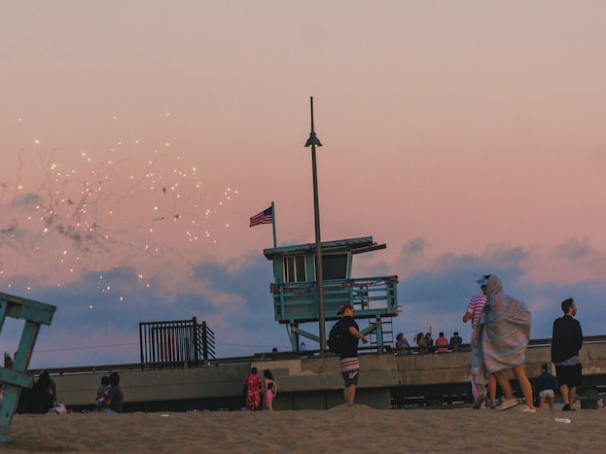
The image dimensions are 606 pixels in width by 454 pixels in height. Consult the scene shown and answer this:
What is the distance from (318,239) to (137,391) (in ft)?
28.1

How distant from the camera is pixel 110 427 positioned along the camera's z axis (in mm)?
15033

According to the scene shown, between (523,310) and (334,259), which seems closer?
(523,310)

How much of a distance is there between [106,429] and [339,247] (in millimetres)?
32573

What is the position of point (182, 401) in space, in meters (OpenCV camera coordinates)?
(-4.12, 5.94, 38.97)

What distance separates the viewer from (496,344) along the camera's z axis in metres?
17.6

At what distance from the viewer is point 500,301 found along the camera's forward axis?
1769cm

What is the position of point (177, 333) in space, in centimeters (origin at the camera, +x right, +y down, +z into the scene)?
(-435, 371, 3950)

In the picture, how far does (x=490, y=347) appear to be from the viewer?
17731mm

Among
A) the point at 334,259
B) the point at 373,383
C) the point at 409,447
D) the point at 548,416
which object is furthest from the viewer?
the point at 334,259

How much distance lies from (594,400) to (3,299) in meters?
30.0

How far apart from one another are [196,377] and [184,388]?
55 centimetres

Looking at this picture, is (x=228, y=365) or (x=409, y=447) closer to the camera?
(x=409, y=447)

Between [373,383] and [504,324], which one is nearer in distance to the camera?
[504,324]

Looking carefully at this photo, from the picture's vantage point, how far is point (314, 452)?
11.4 m

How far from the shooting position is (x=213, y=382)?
125 feet

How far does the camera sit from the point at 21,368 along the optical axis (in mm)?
11147

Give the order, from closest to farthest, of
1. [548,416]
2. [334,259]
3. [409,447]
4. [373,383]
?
1. [409,447]
2. [548,416]
3. [373,383]
4. [334,259]

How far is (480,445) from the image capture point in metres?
12.1

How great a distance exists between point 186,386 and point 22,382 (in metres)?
27.4

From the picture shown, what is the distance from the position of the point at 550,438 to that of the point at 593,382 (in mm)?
27017

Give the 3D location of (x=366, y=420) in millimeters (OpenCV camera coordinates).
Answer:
(828, 2542, 15089)

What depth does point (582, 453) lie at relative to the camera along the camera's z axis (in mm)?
11620
